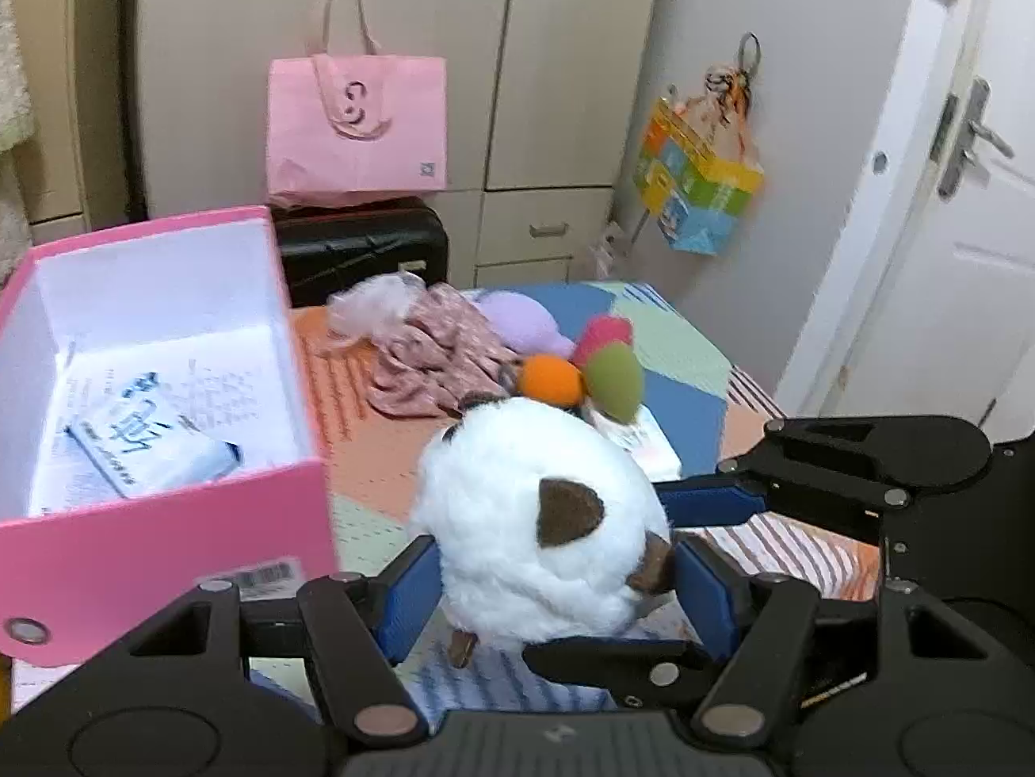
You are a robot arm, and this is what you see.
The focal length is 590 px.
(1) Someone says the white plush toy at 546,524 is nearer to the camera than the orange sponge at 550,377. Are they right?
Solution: yes
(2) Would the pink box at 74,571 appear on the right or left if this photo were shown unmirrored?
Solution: left
